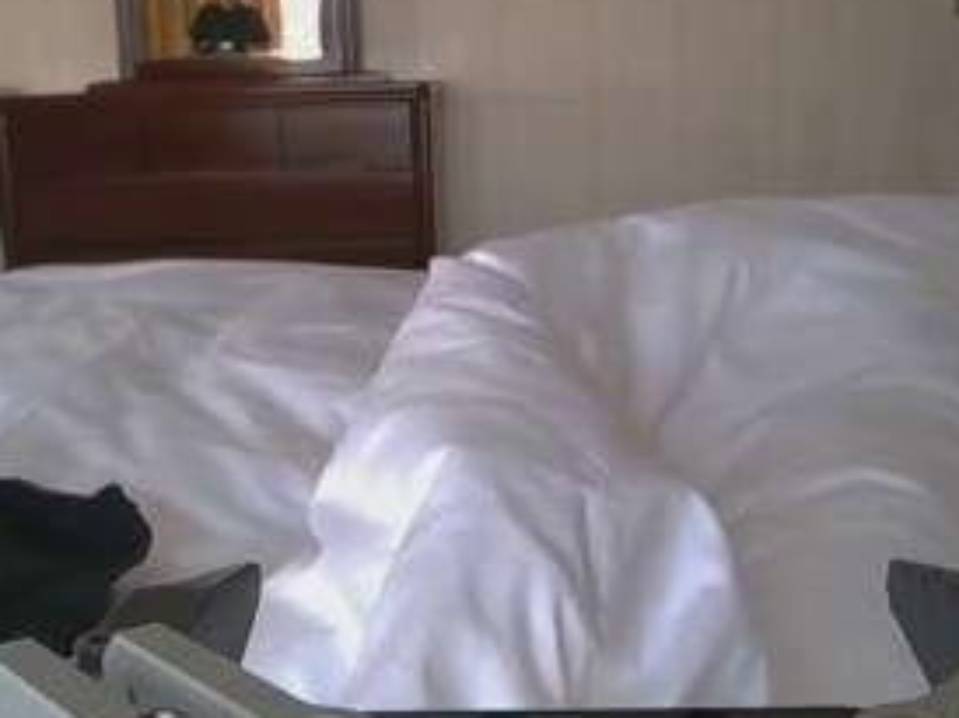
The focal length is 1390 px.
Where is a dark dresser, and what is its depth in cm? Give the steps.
Position in the image: (159, 166)
Endpoints: (1, 169), (432, 169)
Size in pixels = 432 − 1 = 431 px
Real size ≈ 111.5 cm
Distance from the camera = focal length × real size ÷ size in pixels = 1390 × 111.5 ÷ 431 = 359.6 cm
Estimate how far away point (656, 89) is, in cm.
396.7
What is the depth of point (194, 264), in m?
2.100
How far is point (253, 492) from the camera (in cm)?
104.7
